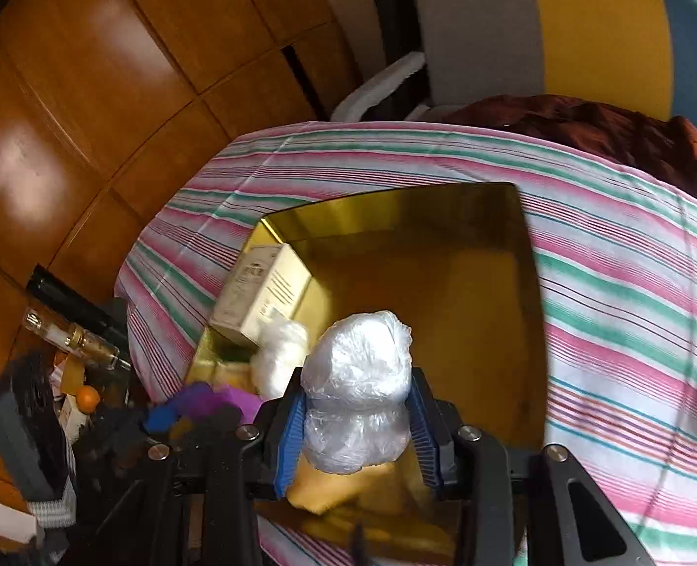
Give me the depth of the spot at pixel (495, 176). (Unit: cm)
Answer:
29.9cm
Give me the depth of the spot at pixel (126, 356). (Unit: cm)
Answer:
42.1cm
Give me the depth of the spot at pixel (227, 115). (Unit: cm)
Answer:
82.9cm
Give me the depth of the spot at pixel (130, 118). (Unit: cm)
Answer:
58.8cm
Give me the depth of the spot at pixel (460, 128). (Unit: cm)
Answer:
38.0cm
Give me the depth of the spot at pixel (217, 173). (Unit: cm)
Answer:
63.7cm
